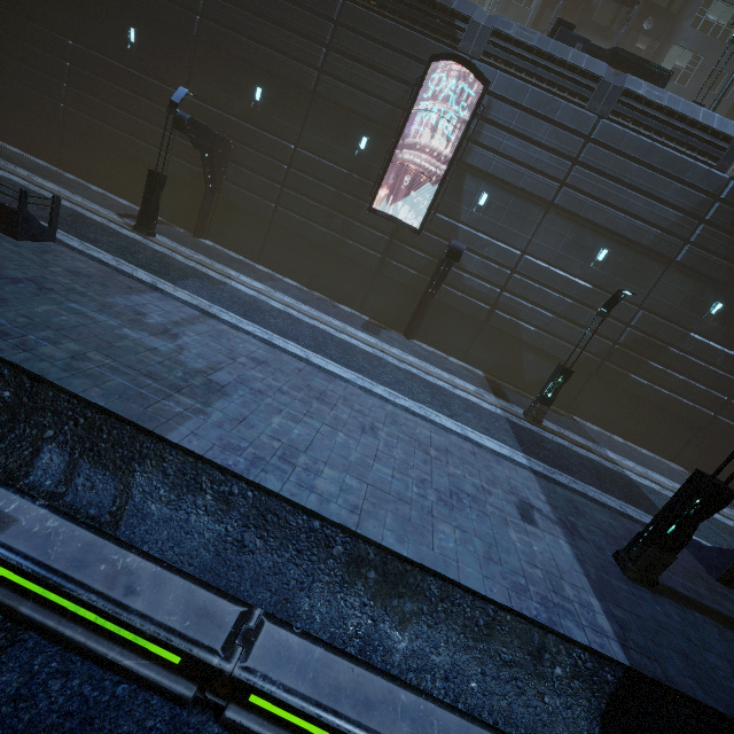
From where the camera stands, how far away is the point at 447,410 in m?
11.7

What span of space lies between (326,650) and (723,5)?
4159 centimetres

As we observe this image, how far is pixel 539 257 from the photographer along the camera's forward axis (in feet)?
57.0

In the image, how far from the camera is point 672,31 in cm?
2503

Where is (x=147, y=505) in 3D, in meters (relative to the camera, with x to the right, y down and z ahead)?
(-3.06, 1.93, 5.12)

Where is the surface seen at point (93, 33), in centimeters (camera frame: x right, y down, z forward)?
(-1319, -1607, 1770)

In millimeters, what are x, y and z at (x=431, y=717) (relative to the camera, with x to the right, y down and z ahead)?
(690, 3733, 3910)

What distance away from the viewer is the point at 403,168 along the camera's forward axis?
17219 mm

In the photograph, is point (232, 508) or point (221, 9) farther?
point (221, 9)

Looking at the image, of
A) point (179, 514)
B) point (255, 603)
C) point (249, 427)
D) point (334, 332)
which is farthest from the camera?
point (334, 332)

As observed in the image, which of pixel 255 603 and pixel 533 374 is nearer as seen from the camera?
pixel 255 603

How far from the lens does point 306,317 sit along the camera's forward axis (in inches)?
568

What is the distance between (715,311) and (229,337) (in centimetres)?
2084

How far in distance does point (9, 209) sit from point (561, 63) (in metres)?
20.3

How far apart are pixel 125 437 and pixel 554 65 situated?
67.2 ft

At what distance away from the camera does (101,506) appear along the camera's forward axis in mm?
4965

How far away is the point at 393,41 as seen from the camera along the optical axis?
15758 mm

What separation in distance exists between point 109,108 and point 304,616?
24.3m

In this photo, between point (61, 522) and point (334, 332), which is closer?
point (61, 522)

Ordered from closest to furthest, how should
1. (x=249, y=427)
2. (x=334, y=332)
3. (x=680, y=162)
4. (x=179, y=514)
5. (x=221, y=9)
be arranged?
1. (x=179, y=514)
2. (x=249, y=427)
3. (x=334, y=332)
4. (x=680, y=162)
5. (x=221, y=9)

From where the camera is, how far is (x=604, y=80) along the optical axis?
15.3 metres

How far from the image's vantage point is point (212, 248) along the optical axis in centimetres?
1828

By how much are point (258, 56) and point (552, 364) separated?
66.0ft
